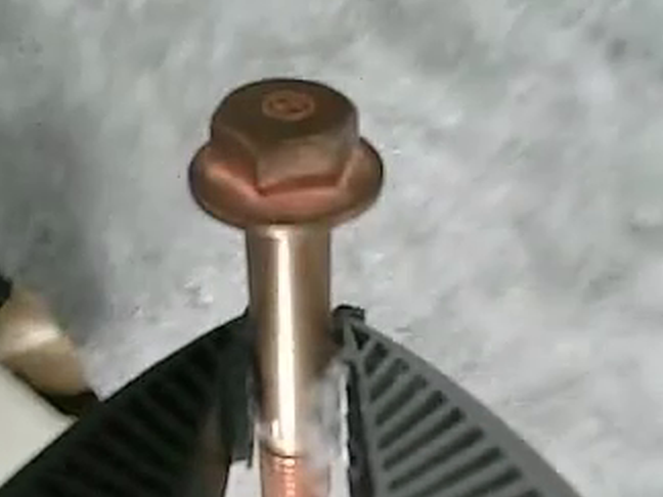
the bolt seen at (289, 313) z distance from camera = 0.12m
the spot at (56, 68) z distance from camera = 0.18m
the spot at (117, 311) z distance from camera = 0.22m
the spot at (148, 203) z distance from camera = 0.20m
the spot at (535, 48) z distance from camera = 0.16m
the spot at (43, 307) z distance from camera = 0.23m
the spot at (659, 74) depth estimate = 0.16m
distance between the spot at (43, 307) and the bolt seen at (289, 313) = 0.13m
